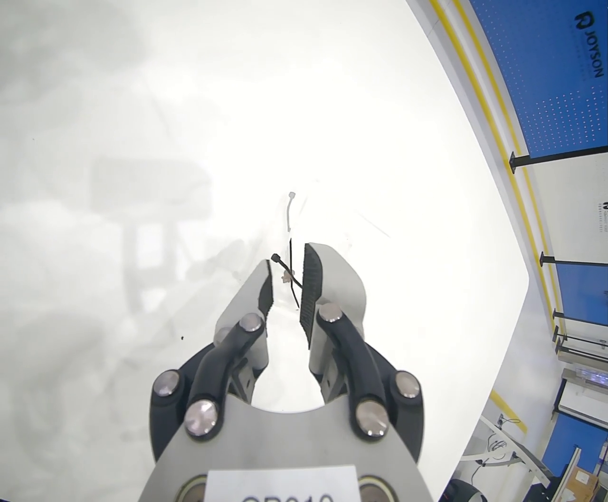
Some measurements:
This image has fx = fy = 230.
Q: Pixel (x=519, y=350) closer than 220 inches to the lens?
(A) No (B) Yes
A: B
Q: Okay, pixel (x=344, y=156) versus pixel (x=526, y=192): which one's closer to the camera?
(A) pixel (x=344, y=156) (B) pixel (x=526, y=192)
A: A
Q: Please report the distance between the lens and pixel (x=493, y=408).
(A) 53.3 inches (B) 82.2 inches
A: B
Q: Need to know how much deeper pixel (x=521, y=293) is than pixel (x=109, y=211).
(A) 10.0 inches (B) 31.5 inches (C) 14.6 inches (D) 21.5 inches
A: C
